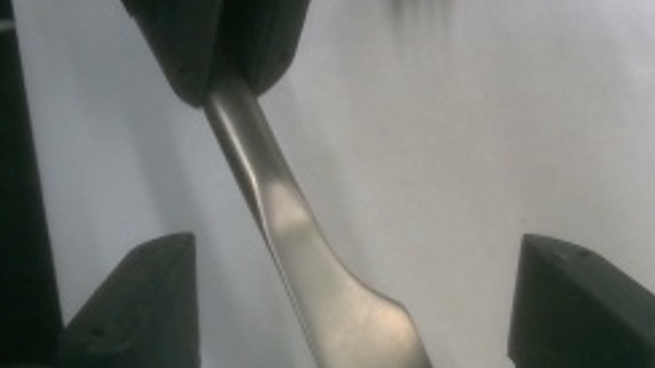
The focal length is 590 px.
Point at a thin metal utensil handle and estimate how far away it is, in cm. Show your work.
Location: (369, 350)
Edges: (308, 337), (391, 300)
Apparent size = √((391 - 308)² + (337 - 300)²) = 91 px
Actual size ≈ 1.4 cm
Distance = focal length × actual size / apparent size = 590 × 1.4 / 91 = 9.1 cm
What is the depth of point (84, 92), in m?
0.17
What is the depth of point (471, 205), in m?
0.18
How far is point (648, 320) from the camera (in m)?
0.07
